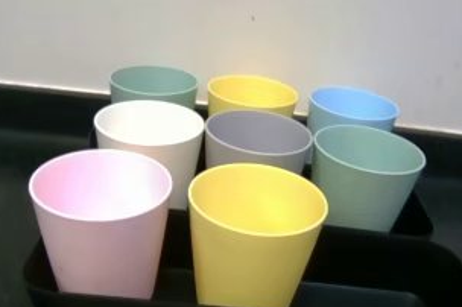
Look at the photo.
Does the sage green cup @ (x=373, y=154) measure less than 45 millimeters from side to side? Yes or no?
no
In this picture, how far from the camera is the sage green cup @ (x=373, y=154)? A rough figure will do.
360 millimeters
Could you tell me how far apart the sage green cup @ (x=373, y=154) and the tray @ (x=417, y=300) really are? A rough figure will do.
108 millimeters
